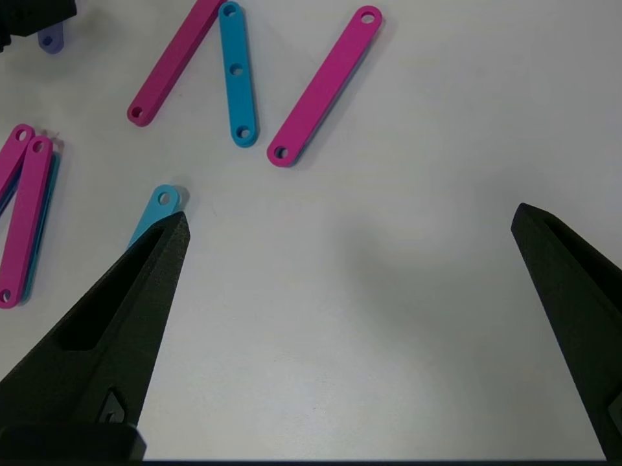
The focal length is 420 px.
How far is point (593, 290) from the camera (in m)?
0.086
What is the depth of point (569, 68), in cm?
27.2
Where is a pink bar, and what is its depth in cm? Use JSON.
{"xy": [17, 254], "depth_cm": 29.9}
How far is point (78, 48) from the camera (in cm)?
34.3
